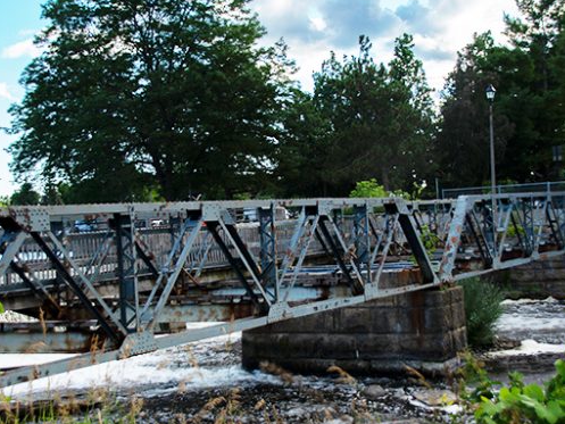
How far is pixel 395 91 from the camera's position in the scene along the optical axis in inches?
2159

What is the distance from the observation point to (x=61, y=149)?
154 feet

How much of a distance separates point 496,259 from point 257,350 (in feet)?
21.3

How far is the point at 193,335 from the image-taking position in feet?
31.2

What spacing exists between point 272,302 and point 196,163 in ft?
122

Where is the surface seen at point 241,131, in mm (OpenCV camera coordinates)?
(-2534, -4992, 47924)

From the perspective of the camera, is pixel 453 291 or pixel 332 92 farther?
pixel 332 92

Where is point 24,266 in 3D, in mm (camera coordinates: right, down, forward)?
(-3692, 780, 11004)

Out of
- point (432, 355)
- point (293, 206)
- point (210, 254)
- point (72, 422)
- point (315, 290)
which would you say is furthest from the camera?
point (210, 254)

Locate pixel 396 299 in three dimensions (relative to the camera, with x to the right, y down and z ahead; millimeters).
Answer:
(2598, 2001, 17701)

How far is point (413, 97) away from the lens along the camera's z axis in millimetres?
60623

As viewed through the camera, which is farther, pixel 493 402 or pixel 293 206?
pixel 293 206

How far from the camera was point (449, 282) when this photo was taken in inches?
708

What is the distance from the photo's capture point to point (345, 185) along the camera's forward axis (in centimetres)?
5690

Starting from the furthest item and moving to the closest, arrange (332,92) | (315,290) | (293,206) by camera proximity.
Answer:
(332,92)
(315,290)
(293,206)

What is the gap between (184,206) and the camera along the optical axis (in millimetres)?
9360

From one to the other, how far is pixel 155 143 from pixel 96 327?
38.1 metres

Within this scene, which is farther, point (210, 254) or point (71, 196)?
point (71, 196)

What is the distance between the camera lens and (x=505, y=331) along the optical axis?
22.5m

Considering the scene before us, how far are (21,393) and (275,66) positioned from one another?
37762 millimetres

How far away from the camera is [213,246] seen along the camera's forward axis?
78.2 ft

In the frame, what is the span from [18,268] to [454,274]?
1191 cm

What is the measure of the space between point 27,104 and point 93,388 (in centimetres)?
4628
